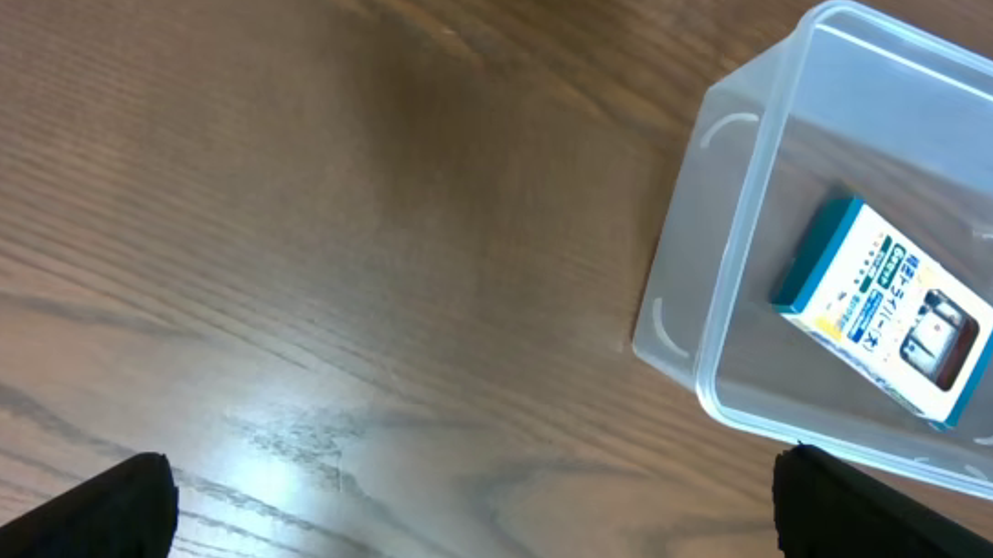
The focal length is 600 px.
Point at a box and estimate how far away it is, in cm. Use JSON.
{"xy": [869, 295], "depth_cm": 33.5}
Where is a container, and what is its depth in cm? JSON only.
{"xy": [869, 112], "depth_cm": 33.0}
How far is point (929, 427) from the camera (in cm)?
37.7
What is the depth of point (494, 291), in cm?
31.9
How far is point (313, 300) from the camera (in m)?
0.30
